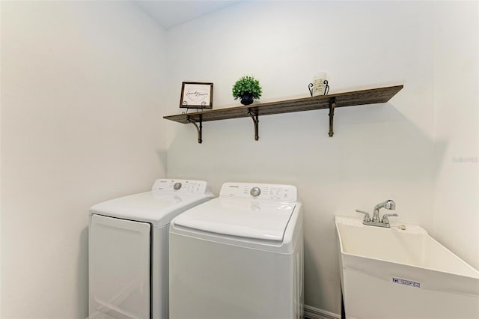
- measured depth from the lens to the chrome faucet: 1.3 metres
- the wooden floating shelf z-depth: 1.5 metres
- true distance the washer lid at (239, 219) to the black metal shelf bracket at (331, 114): 0.9 metres
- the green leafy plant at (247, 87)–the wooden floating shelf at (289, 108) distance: 0.3 metres
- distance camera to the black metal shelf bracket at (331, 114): 1.4 metres
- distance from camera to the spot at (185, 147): 2.0 metres
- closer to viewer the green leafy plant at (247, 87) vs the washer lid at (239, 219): the washer lid
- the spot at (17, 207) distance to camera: 1.1 metres
